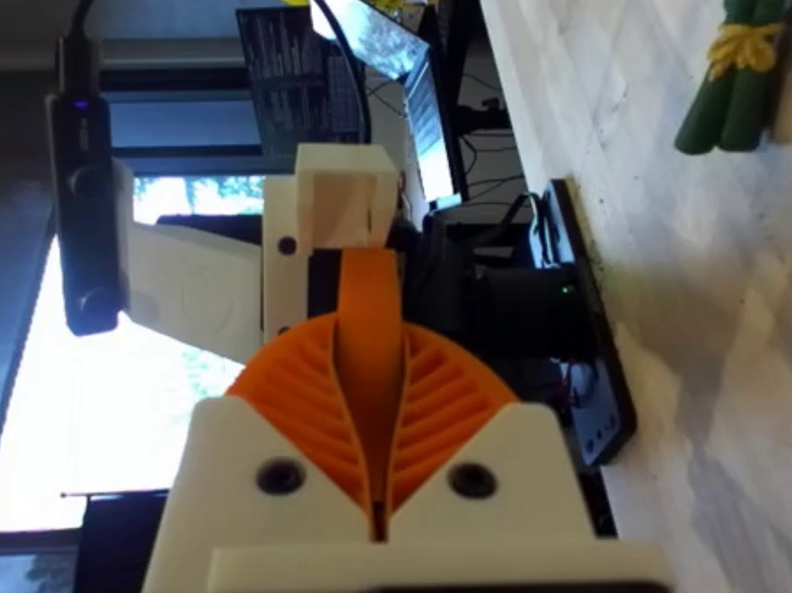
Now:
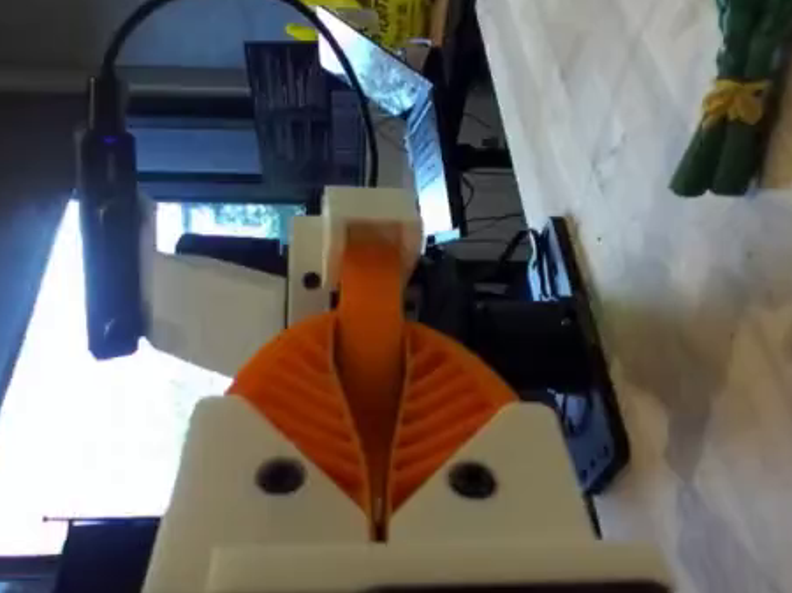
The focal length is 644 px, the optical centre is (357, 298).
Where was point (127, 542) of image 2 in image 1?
[146, 515]
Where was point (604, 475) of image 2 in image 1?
[611, 446]
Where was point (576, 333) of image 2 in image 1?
[579, 300]
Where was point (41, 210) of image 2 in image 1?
[42, 192]
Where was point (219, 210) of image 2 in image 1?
[222, 183]
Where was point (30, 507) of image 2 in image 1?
[48, 485]
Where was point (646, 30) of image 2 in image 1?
out of view
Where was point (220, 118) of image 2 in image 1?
[218, 88]
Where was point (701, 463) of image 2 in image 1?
[711, 434]
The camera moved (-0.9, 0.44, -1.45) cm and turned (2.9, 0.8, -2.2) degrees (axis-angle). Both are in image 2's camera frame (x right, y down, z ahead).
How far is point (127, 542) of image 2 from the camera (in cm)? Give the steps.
In image 1: (146, 515)
Lens distortion: small
Corrected for the turn = (146, 515) rotated by (-2.9, -0.8, 2.2) degrees = (123, 544)
Disparity in x = 123 - 127 = -4 px, too small to triangulate
Depth by eye ~ 185.5 cm
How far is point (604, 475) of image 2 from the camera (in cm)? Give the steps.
In image 1: (611, 446)
Lens distortion: small
Corrected for the turn = (611, 446) rotated by (-2.9, -0.8, 2.2) degrees = (597, 489)
Disparity in y = 489 - 475 = 14 px
Pixels from centre = 489 - 298 = 191 px
Depth = (focal length * move down - pixels from centre * move ahead) / disparity = (644 * 0.44 - 191 * (-1.45)) / 14 = (283.36 - (-276.95)) / 14 = 560.31 / 14 = 40.0 cm
